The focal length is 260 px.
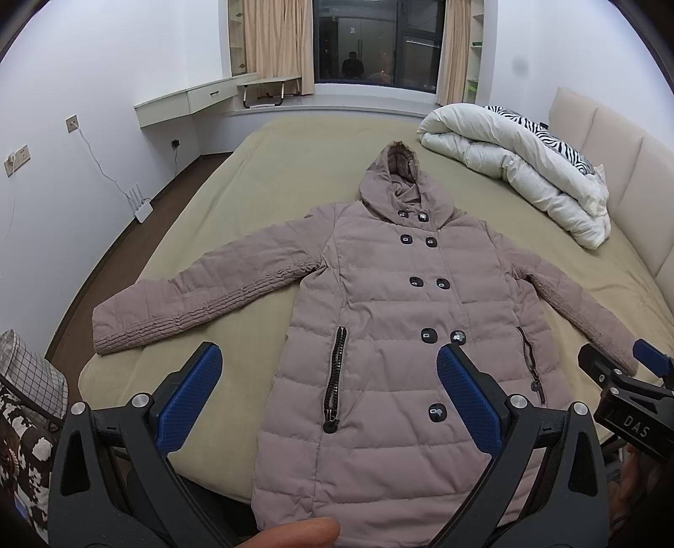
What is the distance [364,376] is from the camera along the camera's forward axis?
1.030 feet

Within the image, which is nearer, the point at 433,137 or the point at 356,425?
the point at 356,425

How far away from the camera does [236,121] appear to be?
7.181 ft

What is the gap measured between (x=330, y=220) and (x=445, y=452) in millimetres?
489

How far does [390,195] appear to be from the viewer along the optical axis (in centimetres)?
61.2

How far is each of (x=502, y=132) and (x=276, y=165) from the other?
0.909 metres

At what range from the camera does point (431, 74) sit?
7.702 ft

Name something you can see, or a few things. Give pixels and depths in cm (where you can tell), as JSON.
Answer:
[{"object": "bed", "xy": [261, 169], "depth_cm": 85.1}, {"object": "dusty-pink hooded puffer coat", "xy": [392, 337], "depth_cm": 35.2}, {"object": "checked bag", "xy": [30, 375]}, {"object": "rolled white duvet", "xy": [518, 169], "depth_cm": 74.5}]

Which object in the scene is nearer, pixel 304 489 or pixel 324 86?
pixel 304 489

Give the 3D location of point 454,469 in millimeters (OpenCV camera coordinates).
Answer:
(150, 235, 219)

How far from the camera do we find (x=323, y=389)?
302 millimetres

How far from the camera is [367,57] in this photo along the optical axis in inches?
90.47

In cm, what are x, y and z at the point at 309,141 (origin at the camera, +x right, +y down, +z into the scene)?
(-9.0, -61.5, 109.6)

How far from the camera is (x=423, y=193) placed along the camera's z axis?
633 millimetres

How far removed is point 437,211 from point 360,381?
462 mm

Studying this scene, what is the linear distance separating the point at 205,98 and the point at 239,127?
764 mm

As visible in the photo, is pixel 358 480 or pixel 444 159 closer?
pixel 358 480

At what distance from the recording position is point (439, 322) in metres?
0.372
